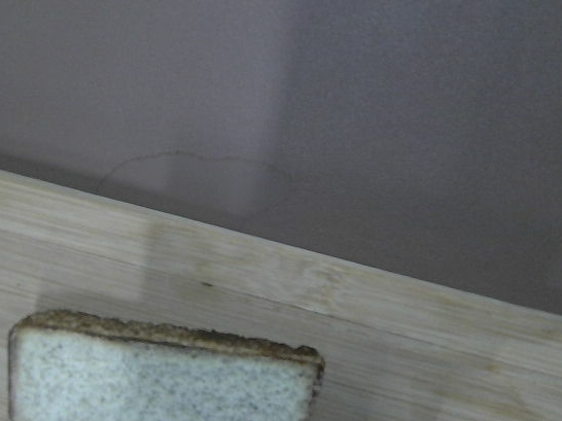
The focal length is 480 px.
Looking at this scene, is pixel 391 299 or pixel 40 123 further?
pixel 40 123

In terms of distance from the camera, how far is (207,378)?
0.16m

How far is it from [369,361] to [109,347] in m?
0.09

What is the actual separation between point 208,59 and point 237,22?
1.7cm

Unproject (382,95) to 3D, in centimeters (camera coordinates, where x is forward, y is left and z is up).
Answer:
(17.7, -3.7, 4.2)

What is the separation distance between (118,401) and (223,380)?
39mm

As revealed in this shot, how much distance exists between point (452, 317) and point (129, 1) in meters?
0.17

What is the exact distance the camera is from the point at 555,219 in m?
0.18

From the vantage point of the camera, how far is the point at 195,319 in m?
0.17

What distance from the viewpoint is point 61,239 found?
6.82 inches

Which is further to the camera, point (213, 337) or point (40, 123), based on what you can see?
point (40, 123)

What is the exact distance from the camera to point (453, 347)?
16.7 cm

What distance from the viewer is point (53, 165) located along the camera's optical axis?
0.19 meters

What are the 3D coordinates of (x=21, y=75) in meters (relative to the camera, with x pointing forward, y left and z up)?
(0.187, 0.103, 0.054)

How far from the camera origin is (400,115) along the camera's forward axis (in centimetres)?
17.7

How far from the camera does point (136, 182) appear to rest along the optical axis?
0.19 meters

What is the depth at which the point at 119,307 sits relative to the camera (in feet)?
0.57

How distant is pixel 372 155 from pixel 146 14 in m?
0.10

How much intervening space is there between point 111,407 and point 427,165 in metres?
0.14

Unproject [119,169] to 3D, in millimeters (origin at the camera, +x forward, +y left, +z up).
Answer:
(186, 64, 16)
